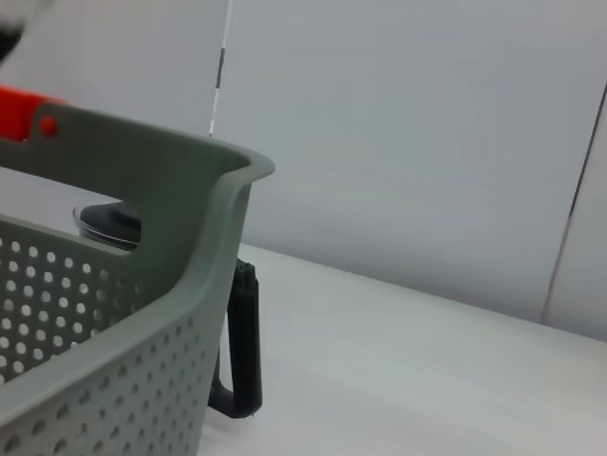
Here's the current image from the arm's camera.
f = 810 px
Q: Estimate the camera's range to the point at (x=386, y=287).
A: 82.5 centimetres
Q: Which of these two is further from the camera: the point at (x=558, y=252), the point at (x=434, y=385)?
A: the point at (x=558, y=252)
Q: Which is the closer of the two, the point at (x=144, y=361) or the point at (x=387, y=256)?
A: the point at (x=144, y=361)
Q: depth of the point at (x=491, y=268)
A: 82.9 centimetres
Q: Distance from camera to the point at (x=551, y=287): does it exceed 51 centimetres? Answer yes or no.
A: yes
